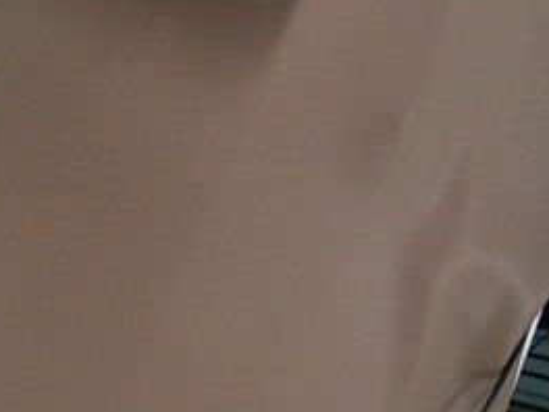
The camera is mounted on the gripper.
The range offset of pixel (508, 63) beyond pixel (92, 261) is 12 inches.
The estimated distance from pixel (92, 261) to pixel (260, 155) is 6 inches.
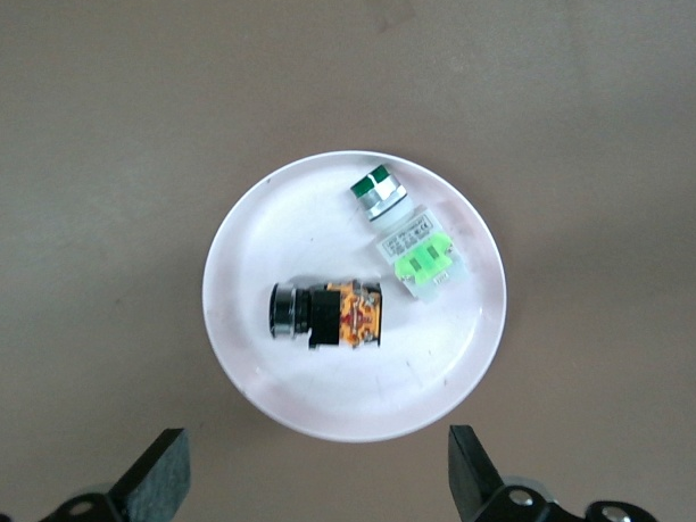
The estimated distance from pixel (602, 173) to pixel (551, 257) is 2 inches.
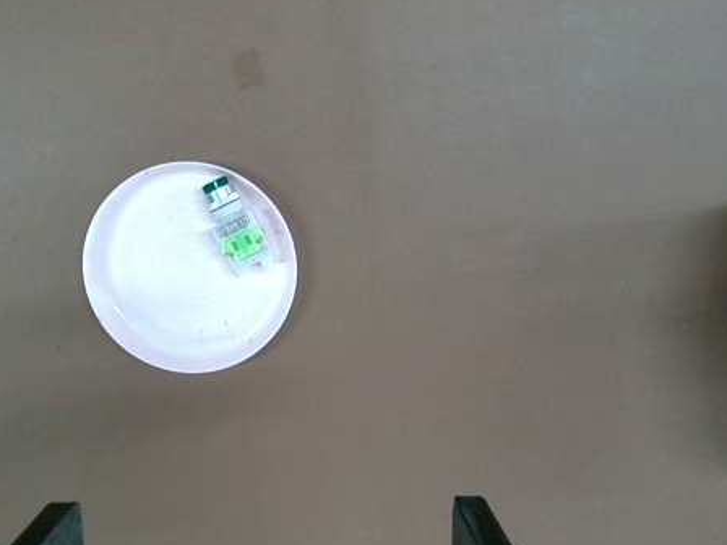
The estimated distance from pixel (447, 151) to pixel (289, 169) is 5 inches.
